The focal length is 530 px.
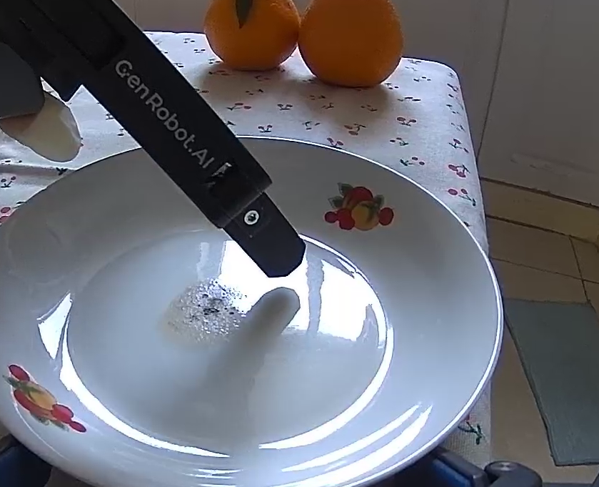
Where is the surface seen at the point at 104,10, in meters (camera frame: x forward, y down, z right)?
(0.111, -0.056, -0.043)

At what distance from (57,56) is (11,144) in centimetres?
22.9

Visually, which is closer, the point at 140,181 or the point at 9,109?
the point at 9,109

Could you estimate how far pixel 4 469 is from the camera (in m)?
0.089

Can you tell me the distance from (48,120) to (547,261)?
1197mm

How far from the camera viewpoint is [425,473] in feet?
0.355

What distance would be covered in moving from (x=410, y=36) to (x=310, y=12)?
78.4 centimetres

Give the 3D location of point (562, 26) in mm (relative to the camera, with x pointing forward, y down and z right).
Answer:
(967, -470, 569)

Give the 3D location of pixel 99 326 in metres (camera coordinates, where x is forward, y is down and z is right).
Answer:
(0.161, 0.026, -0.064)

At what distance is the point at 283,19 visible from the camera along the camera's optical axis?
1.278 ft

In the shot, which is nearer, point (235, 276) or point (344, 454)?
point (344, 454)

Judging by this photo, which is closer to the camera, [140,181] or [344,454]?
[344,454]

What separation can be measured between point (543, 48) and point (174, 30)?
2.728 ft

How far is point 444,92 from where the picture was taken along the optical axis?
410 millimetres

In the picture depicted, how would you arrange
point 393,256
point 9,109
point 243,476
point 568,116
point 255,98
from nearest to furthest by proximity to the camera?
1. point 243,476
2. point 9,109
3. point 393,256
4. point 255,98
5. point 568,116

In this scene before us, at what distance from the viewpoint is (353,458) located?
123 millimetres

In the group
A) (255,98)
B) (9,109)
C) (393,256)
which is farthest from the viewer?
(255,98)

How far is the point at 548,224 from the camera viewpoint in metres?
1.244

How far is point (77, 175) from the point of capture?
18.6cm

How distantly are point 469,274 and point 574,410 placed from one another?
0.836 meters

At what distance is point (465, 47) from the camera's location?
1.062 meters

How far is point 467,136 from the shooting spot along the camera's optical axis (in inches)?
14.03

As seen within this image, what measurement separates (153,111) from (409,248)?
106mm
